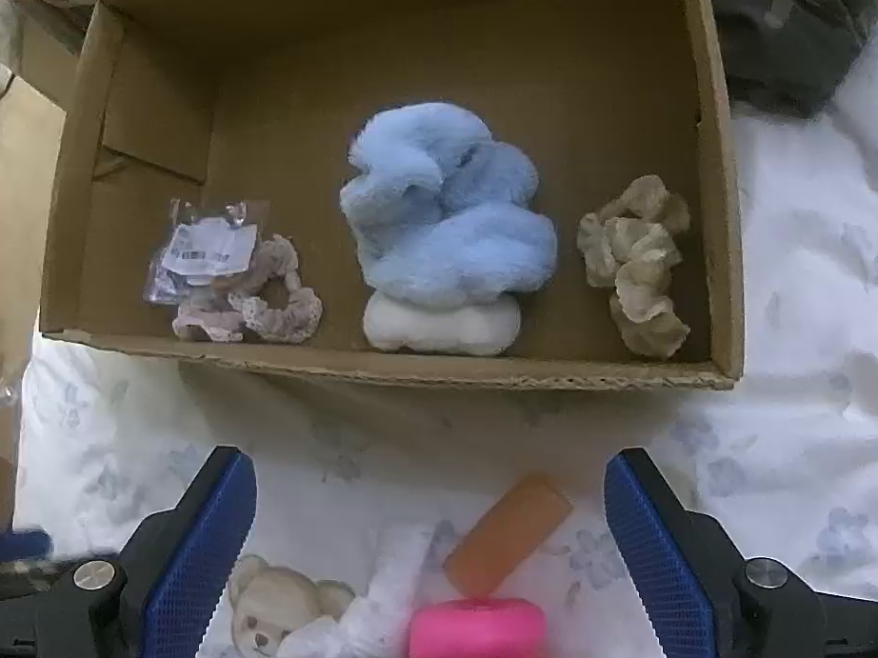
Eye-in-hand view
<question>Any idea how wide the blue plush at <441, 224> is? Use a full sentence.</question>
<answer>The estimated width of the blue plush at <441, 224> is 76 mm.</answer>
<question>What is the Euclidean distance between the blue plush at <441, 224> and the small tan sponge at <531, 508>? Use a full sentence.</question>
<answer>The 3D distance between the blue plush at <441, 224> and the small tan sponge at <531, 508> comes to 112 mm.</answer>
